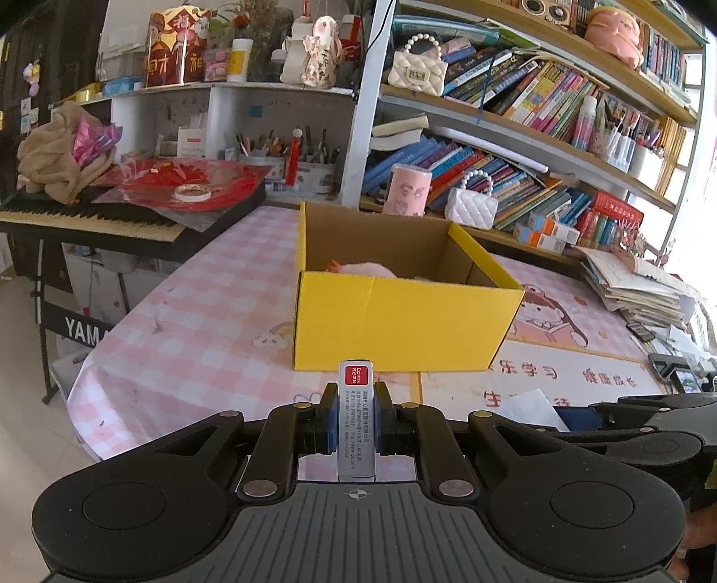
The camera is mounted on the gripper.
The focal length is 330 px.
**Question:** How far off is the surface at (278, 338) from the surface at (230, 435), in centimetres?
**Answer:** 31.1 centimetres.

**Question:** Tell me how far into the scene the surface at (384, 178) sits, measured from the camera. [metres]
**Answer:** 0.798 metres.

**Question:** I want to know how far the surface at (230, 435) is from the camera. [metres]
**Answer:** 0.078 metres.

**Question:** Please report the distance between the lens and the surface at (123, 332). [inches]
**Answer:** 13.1 inches.

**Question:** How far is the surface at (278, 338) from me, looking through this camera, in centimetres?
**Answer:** 38.3 centimetres.

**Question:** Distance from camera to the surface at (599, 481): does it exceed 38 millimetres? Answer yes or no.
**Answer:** Yes.

